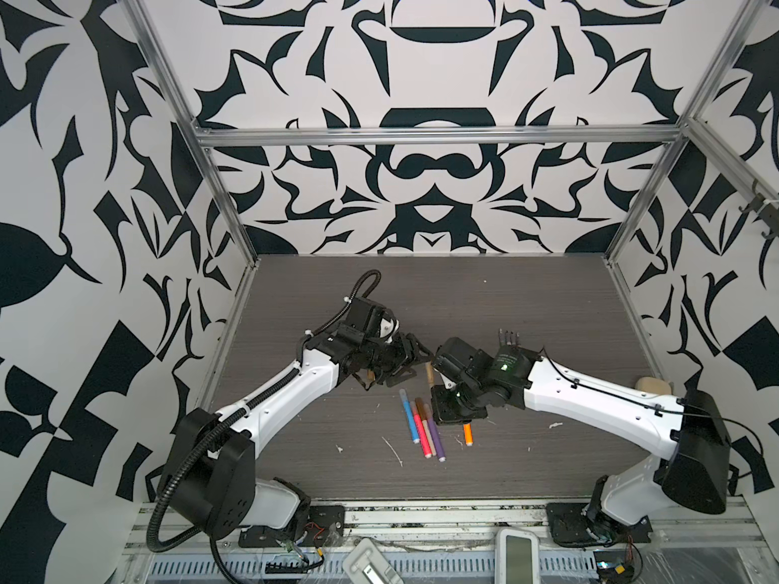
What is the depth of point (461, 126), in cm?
95.2
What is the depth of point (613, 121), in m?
0.946
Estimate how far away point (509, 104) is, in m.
0.917
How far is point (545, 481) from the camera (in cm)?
80.8
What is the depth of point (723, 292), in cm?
83.4
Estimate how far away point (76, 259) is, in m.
0.629
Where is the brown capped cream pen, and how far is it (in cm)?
(419, 402), 91.6 cm
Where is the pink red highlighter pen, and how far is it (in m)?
(424, 443), 0.848 m
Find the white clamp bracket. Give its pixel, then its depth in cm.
(365, 563), 69.2 cm
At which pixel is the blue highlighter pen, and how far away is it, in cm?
(415, 438), 85.7 cm
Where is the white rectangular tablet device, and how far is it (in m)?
(517, 555), 0.682 m
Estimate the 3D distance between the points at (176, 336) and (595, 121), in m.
1.143
